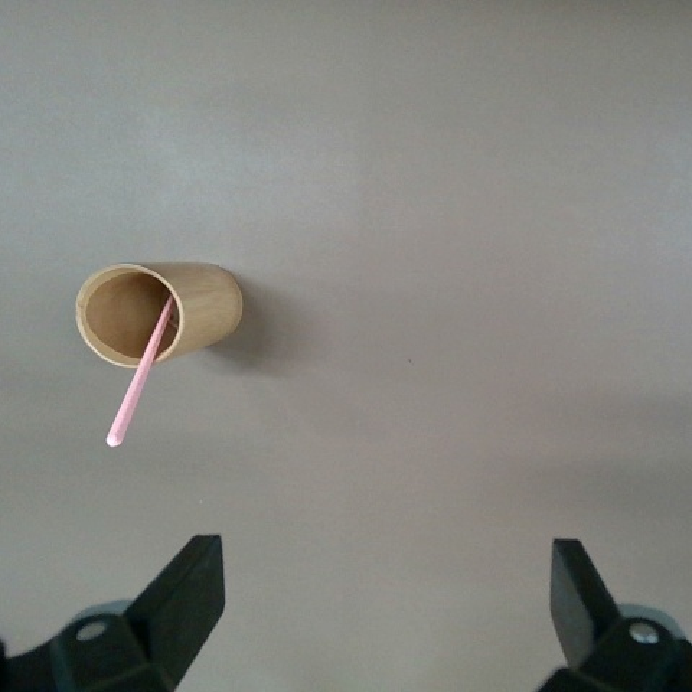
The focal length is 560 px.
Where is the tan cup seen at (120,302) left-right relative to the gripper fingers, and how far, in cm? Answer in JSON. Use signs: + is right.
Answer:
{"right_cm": -24.6}
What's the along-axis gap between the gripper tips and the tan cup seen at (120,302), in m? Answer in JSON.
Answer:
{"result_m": 0.313}
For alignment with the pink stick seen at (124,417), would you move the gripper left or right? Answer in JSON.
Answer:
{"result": "left"}
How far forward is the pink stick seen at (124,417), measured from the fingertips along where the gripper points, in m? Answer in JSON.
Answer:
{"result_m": 0.204}
